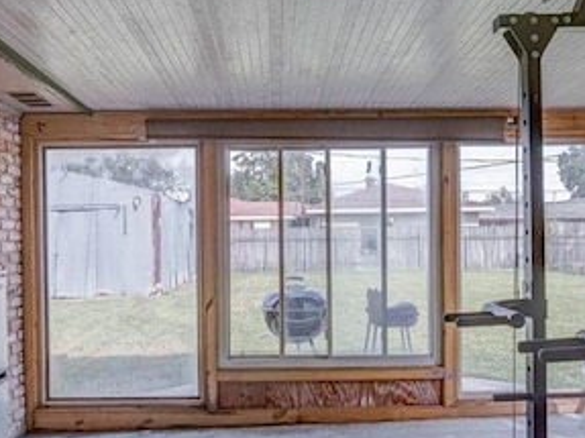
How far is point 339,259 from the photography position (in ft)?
16.9

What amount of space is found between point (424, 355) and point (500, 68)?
2.26 m

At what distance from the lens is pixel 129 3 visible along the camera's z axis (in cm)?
281

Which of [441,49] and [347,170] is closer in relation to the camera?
[441,49]

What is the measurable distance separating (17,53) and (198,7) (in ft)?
3.98

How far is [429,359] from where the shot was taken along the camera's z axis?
5.05 meters

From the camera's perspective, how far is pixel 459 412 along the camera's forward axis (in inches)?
197

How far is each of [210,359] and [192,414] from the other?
0.42m

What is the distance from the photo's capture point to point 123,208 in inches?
202

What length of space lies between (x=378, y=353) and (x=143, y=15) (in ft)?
10.3

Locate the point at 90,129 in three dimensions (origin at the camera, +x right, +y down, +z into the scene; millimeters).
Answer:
(-1484, -655, 5022)

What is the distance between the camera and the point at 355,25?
311 centimetres

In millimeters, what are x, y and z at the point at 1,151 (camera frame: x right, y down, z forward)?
(-1970, -449, 4621)

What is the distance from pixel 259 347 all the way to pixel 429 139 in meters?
2.02

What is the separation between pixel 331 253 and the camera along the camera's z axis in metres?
5.14

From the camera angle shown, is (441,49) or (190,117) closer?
(441,49)

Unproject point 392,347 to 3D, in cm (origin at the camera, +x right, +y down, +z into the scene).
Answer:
(77, 99, 509)

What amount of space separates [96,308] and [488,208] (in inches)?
122

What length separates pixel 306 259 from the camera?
5127 mm

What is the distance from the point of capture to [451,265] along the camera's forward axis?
5.03 metres
